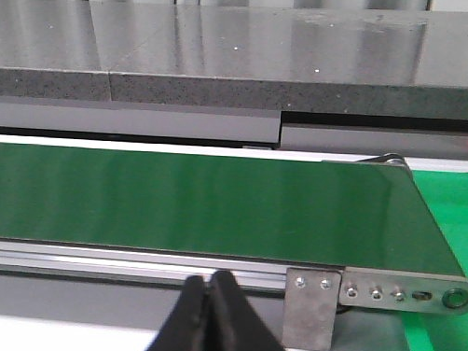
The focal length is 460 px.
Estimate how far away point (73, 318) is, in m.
0.350
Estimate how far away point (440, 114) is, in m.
0.556
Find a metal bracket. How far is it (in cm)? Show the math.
Pixel: (312, 288)
Edges: (285, 307), (336, 311)
Size in the image = √((336 - 285)² + (311 - 307)²) = 51 px
Actual size ≈ 3.3 cm
Depth = focal length · actual size / size in the image = 460 · 3.3 / 51 = 29.8 cm
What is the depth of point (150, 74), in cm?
58.6
